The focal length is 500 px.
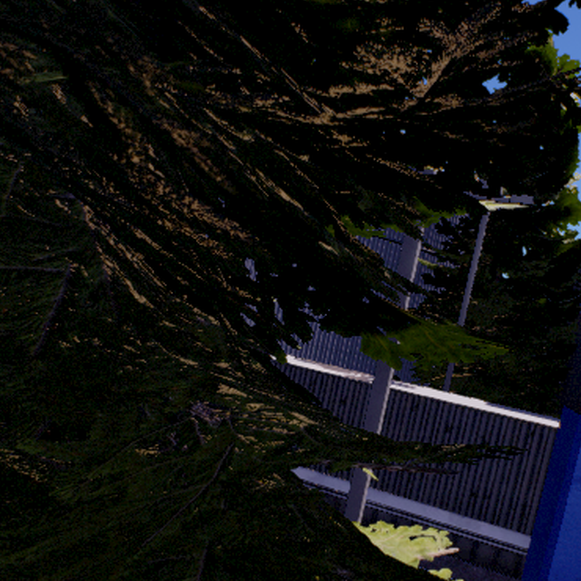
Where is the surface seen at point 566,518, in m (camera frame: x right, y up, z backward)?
(2.05, -1.69, -3.32)

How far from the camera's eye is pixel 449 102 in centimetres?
202

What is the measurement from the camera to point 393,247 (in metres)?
19.2

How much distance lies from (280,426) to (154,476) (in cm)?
51

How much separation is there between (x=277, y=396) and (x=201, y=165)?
194 cm

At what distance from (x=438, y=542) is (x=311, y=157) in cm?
389

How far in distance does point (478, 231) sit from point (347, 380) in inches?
292

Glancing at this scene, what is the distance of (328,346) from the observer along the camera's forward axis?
18.6m

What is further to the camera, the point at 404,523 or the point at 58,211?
the point at 404,523

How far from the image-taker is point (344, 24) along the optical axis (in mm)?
3298

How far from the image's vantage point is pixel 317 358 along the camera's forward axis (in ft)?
61.0

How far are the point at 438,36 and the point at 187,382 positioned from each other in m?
1.53

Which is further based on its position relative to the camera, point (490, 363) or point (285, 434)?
point (490, 363)

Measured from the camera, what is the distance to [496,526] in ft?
32.0

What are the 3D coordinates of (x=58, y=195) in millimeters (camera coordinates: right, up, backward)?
(-1378, 536, -3340)

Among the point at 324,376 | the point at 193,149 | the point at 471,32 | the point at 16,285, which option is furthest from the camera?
the point at 324,376

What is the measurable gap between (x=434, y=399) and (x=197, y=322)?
28.0 feet

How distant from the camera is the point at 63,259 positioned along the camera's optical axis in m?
2.76

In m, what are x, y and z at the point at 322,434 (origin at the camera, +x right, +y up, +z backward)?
(0.11, -0.50, -1.67)

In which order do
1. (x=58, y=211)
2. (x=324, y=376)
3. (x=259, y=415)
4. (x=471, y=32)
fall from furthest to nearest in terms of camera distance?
1. (x=324, y=376)
2. (x=58, y=211)
3. (x=259, y=415)
4. (x=471, y=32)

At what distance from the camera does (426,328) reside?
162 inches

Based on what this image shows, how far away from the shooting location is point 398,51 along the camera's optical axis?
1567 mm
